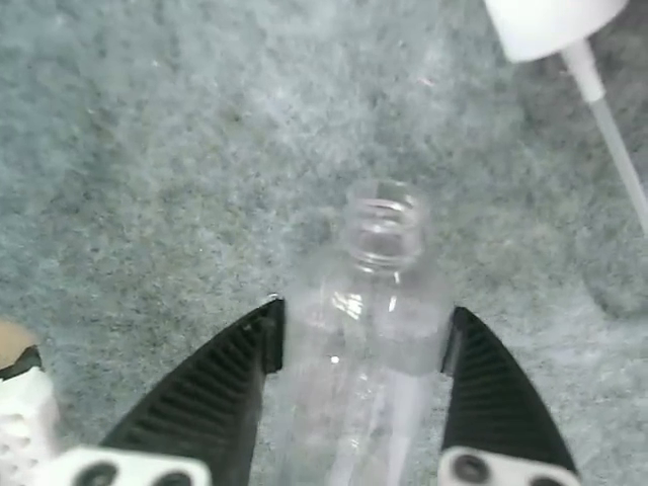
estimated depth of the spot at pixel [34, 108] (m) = 0.113
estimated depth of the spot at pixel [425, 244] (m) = 0.135
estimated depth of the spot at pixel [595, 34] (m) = 0.110
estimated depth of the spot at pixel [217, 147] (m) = 0.120
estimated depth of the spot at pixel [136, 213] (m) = 0.128
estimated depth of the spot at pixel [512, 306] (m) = 0.148
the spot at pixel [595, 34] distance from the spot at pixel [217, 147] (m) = 0.097
